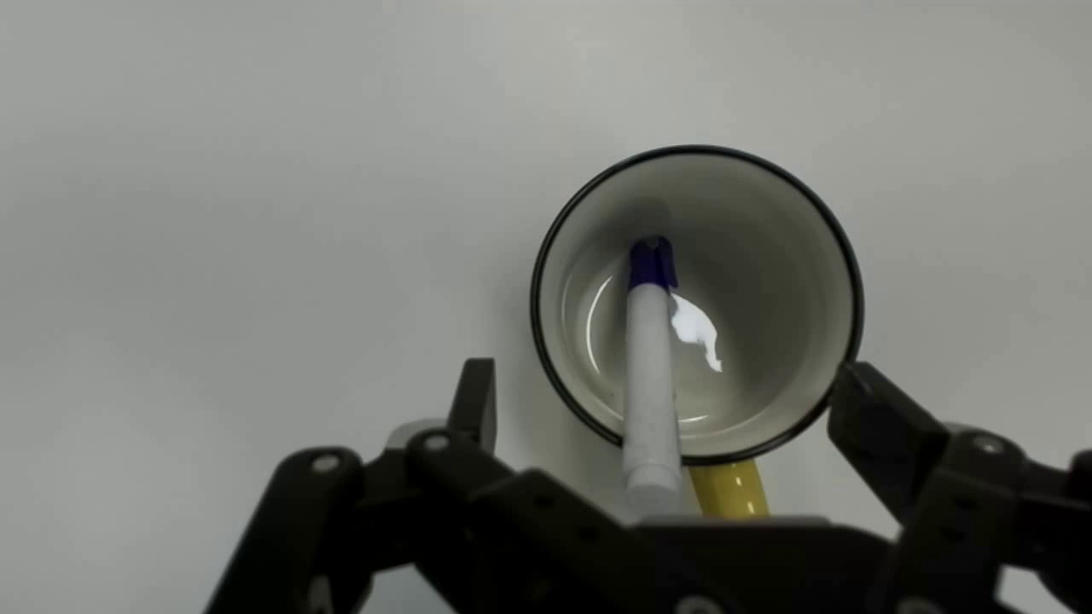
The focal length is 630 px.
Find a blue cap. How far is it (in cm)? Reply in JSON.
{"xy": [650, 252], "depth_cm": 23.3}
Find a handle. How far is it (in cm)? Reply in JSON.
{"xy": [729, 491], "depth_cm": 17.9}
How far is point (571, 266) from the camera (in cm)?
21.6
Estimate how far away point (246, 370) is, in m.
0.278
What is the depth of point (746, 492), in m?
0.179
